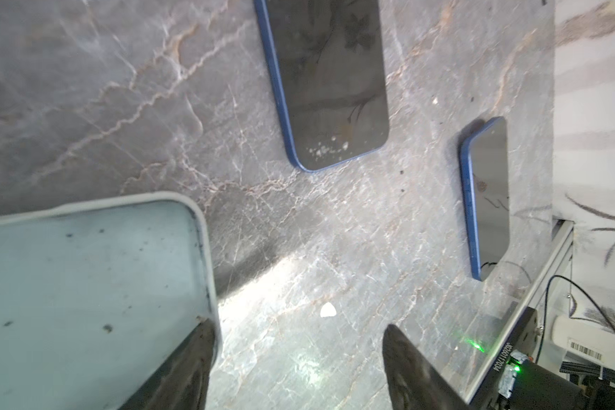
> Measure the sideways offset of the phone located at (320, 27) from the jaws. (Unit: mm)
Right: 12mm
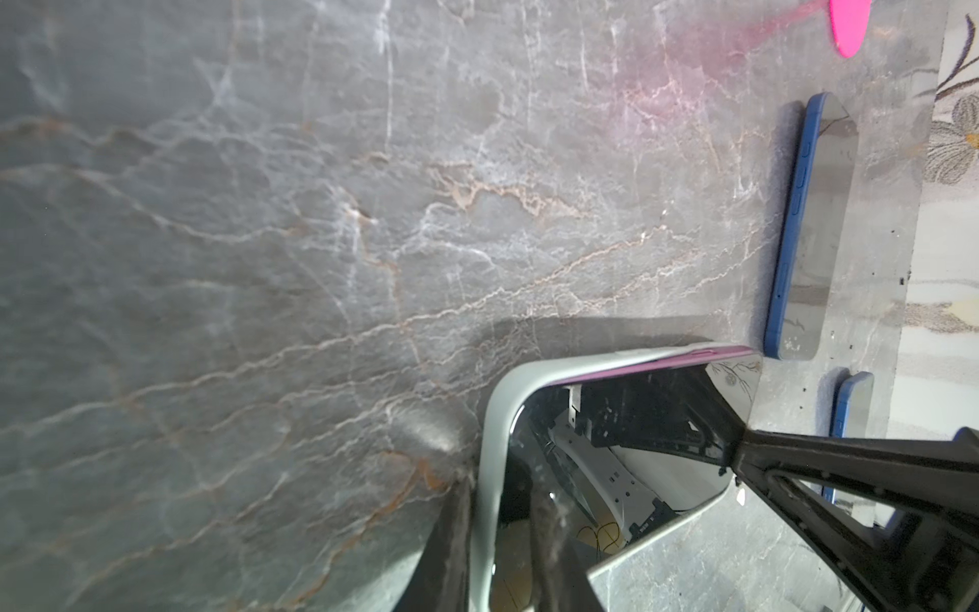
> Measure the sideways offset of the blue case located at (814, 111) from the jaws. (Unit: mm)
Right: 179mm
